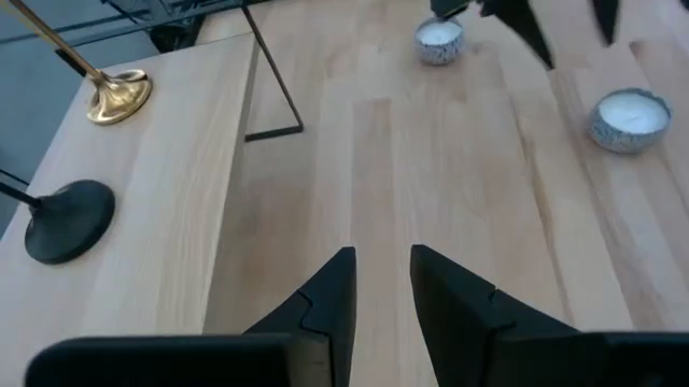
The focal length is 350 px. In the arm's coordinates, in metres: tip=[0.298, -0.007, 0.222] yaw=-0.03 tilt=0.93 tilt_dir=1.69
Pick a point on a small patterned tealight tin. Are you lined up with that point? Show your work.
Small patterned tealight tin: at (632, 113)
Spot straight below the gripper: (413, 359)
Offset right in the image ≈ 0.230 m
Offset up in the image ≈ 0.202 m
Image right, in the arm's axes = (cos(yaw), sin(yaw)) = (cos(-0.03), sin(-0.03)) = (1.000, -0.030)
Image up, in the arm's axes = (-sin(yaw), cos(yaw)) = (0.030, 1.000)
Move = offset right · image right + offset up · image up = 0.230 · (1.000, -0.030) + 0.202 · (0.030, 1.000) = (0.236, 0.195) m
Goal = tip + move = (0.298, -0.007) + (0.236, 0.195) = (0.534, 0.188) m
Distance to move = √(0.236² + 0.195²) = 0.306 m
Lined up (within 0.02 m)? 0.306 ≥ 0.02, so no
